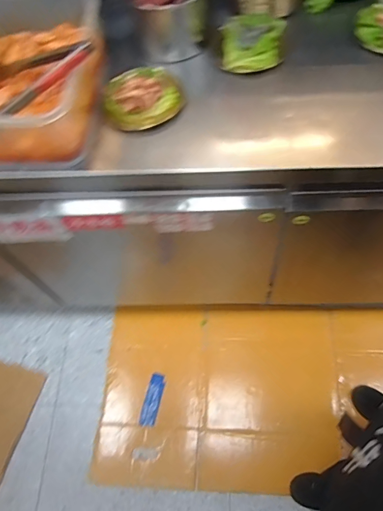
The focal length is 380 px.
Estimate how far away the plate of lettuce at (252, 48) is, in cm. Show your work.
Edge pixels: (219, 30), (285, 30)
Physical size ≈ 14.3 cm
Apparent size = 285 - 219 = 66 px
Distance = focal length * physical size / apparent size = 380 * 14.3 / 66 = 82.3 cm
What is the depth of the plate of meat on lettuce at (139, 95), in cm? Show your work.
Edge pixels: (103, 99), (185, 99)
Physical size ≈ 16.6 cm
Apparent size = 185 - 103 = 82 px
Distance = focal length * physical size / apparent size = 380 * 16.6 / 82 = 76.9 cm
